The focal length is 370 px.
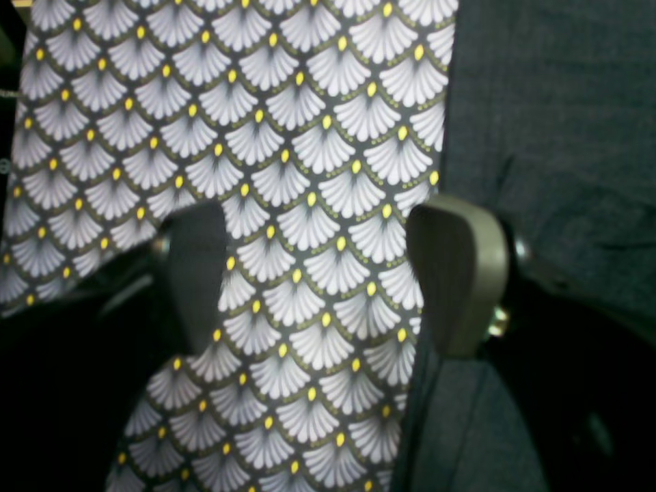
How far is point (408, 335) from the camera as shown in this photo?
18.6cm

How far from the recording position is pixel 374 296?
0.188m

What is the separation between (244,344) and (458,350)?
0.137 meters

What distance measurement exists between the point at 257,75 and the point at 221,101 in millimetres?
24

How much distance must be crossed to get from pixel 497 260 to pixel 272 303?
0.452ft

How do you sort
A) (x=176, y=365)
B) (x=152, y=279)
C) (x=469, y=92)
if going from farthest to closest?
1. (x=176, y=365)
2. (x=469, y=92)
3. (x=152, y=279)

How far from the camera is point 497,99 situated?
17.6cm

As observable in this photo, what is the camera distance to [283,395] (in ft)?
0.638

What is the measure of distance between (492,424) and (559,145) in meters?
0.135

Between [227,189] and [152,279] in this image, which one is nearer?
[152,279]

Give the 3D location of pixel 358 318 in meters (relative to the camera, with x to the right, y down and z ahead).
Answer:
(0.016, 0.037, 0.190)

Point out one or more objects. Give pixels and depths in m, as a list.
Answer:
- scallop-patterned cloth (266, 171): 0.195 m

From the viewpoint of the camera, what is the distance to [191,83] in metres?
0.203

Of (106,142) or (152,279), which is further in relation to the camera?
(106,142)

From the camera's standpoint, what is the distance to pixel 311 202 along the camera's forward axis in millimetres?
191

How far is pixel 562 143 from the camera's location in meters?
0.171

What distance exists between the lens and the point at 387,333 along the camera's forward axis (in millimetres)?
188

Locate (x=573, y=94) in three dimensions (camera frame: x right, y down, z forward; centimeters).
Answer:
(11.3, -7.0, 17.0)
